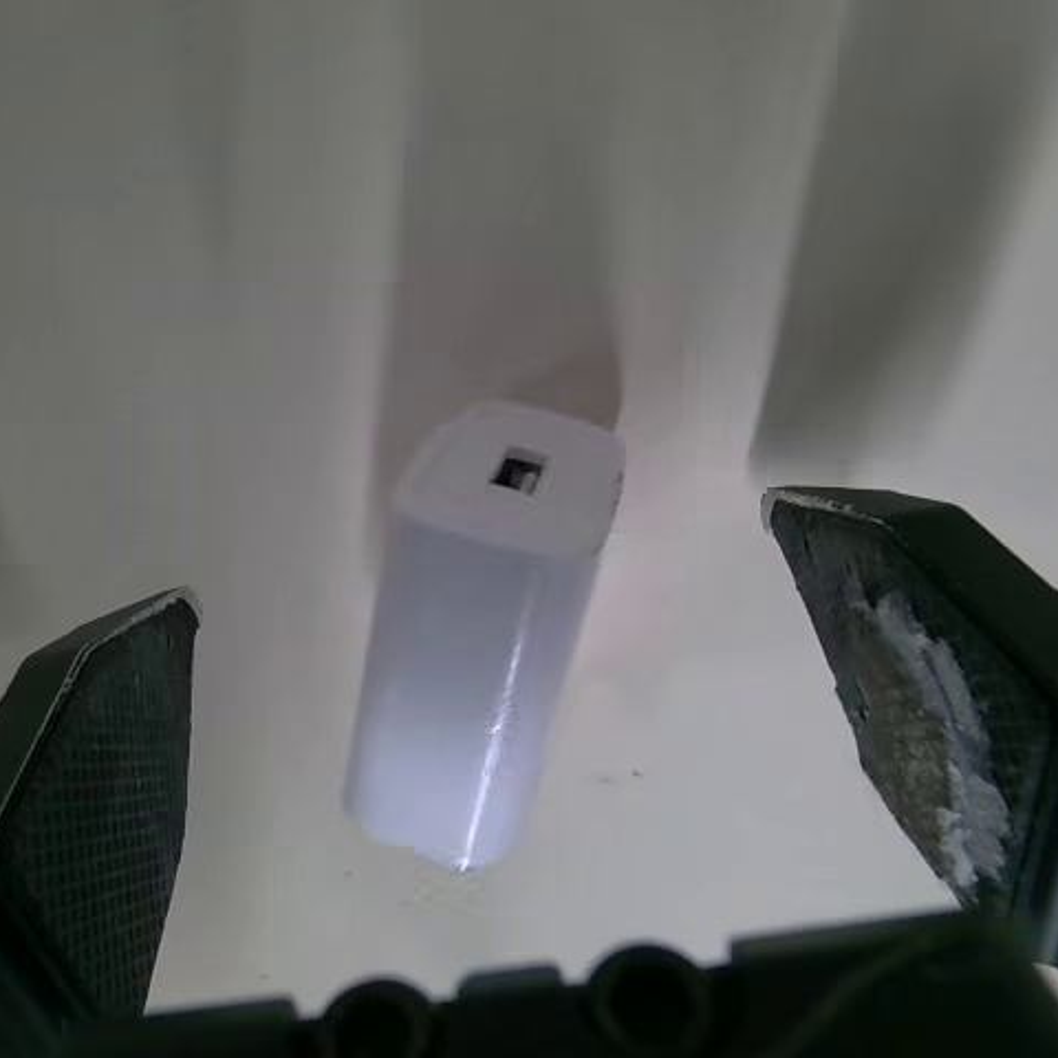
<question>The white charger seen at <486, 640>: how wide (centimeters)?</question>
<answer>2.1</answer>
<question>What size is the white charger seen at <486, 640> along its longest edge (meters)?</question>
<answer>0.055</answer>
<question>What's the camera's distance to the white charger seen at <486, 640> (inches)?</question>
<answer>3.5</answer>
